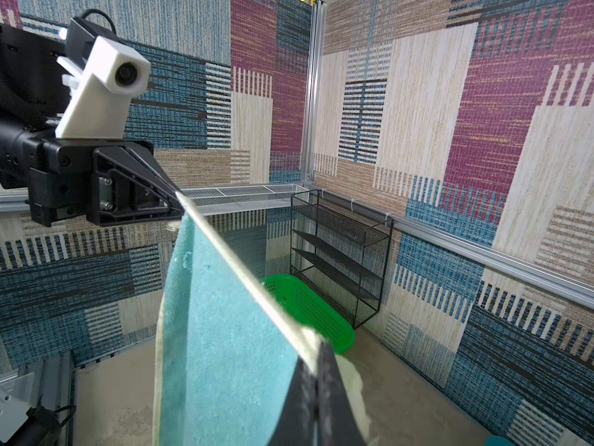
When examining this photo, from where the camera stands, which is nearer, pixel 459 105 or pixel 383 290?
pixel 459 105

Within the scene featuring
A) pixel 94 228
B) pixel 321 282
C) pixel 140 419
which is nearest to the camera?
pixel 140 419

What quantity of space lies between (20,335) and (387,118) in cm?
104.1

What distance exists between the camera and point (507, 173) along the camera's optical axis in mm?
472

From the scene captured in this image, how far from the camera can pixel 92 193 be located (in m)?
0.228

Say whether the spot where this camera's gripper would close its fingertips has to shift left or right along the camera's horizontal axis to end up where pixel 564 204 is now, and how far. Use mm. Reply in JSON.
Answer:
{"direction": "right", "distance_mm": 476}

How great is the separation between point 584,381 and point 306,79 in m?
1.003

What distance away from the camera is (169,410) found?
227 millimetres

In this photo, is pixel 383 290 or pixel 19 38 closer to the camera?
pixel 19 38

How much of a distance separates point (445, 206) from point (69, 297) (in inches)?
37.87

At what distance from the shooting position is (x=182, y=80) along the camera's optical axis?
2.200 feet

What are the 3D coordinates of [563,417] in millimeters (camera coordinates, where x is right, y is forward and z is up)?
(534, 461, -362)

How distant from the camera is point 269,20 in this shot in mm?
744

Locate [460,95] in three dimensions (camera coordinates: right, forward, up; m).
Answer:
(0.358, 0.515, 0.260)

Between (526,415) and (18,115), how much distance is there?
92.7cm

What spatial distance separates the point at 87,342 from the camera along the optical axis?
73.6cm

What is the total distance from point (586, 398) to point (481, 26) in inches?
27.52

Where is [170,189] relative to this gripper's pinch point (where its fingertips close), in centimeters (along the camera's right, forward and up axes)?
(-11.7, 13.7, 7.7)

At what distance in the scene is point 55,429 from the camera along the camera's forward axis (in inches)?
17.21

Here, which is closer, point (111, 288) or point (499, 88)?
point (499, 88)

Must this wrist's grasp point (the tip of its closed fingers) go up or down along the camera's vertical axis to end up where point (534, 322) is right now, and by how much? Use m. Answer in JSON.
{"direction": "down", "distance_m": 0.141}

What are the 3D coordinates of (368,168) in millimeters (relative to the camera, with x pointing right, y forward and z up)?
(223, 747, 157)

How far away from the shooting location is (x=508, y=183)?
47.3 cm

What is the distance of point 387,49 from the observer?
63.7 centimetres

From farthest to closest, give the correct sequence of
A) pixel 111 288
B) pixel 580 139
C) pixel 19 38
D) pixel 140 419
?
pixel 111 288
pixel 140 419
pixel 580 139
pixel 19 38

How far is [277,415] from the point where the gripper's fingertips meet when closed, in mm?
36

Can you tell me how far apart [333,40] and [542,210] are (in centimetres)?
71.7
